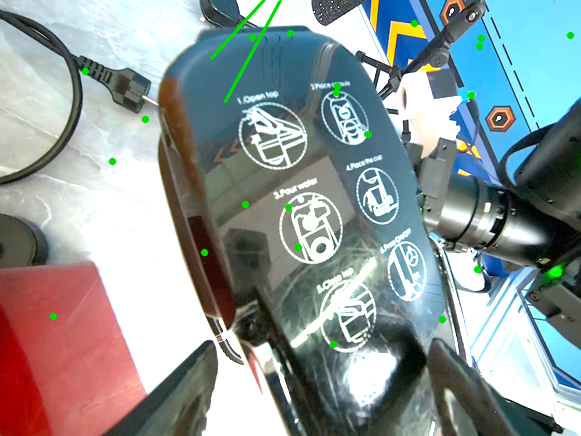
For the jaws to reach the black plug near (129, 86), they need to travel 0.198 metres left, 0.085 metres up and 0.215 metres forward.
